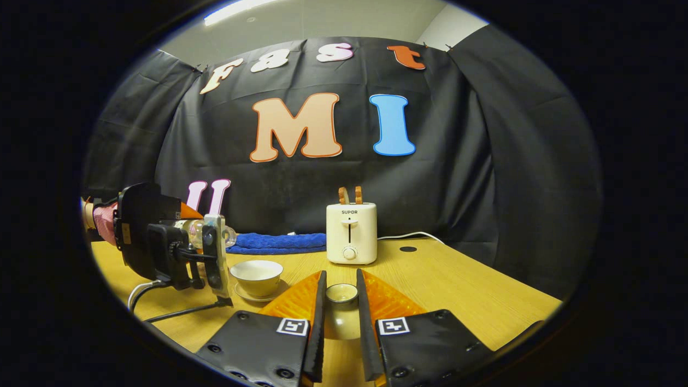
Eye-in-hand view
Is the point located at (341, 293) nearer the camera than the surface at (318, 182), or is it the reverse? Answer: the point located at (341, 293)
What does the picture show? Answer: A robot gripper reaches over a wooden table with a toaster, a bowl and a cup, in front of a black curtain with colourful letters.
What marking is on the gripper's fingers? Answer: Each finger has a square black-and-white marker on it.
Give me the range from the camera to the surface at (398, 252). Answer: approx. 493 mm
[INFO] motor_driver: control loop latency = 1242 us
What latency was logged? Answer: The logged control loop latency was 1242 us.
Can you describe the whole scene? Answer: A fisheye view shows a light wooden table with a white toaster, a white bowl, a small cup and a folded blue cloth. A gripper with orange parts is in the foreground, and another device is on the left. Behind the table hangs a black curtain decorated with large colourful letters.
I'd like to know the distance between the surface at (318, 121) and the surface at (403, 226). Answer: approx. 595 mm
